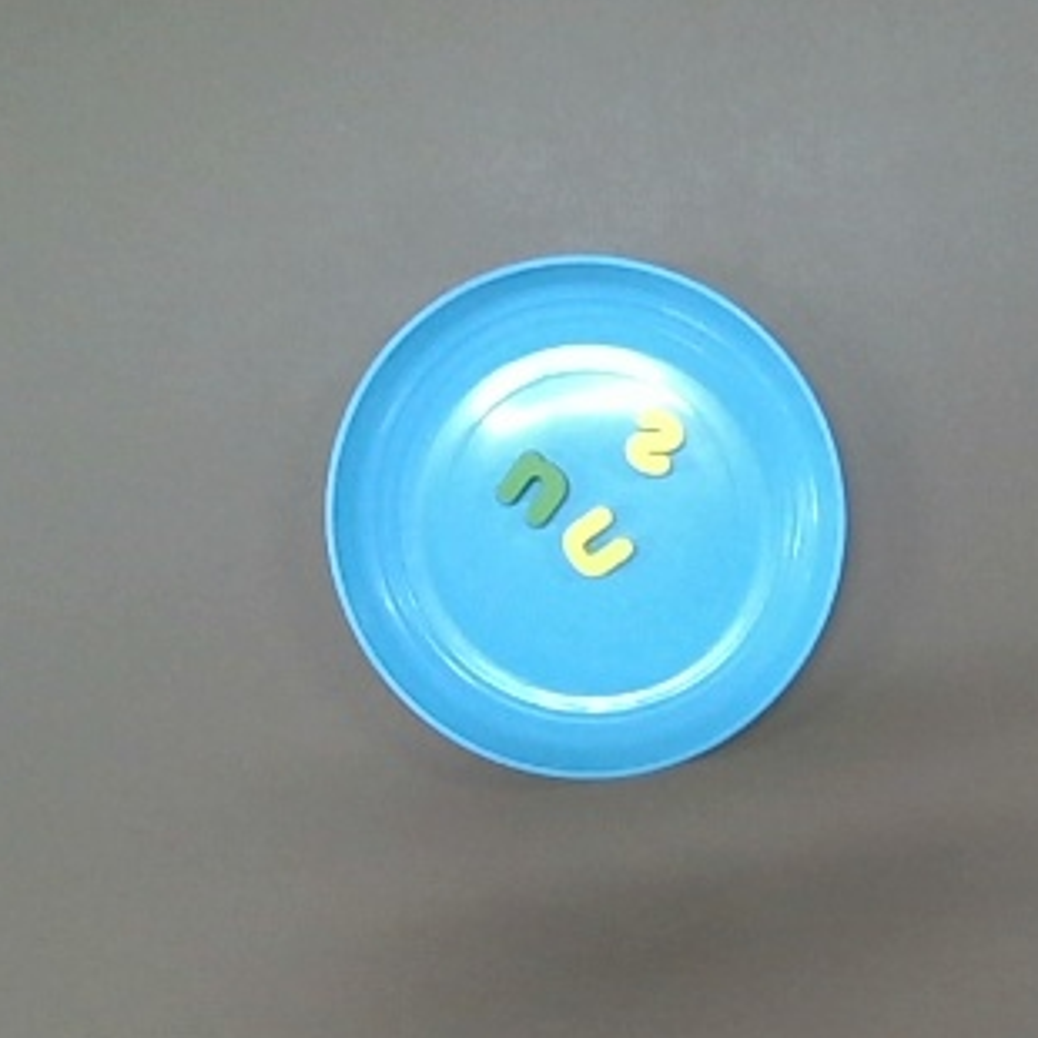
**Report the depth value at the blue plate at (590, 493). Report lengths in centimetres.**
Depth: 50.7 cm.

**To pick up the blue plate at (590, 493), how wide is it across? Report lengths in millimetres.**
Around 197 mm across.

